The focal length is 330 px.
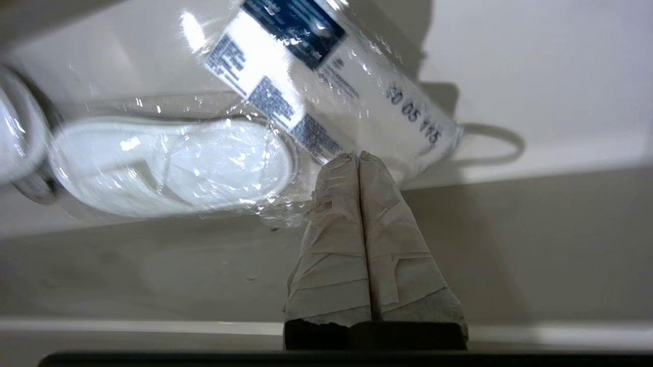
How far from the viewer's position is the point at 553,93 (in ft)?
0.718

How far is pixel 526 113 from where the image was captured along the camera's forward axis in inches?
8.97

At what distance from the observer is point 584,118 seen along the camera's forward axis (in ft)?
0.736

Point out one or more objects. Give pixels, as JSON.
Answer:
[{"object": "tissue pack", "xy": [326, 86]}]

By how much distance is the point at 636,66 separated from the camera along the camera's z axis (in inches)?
7.93
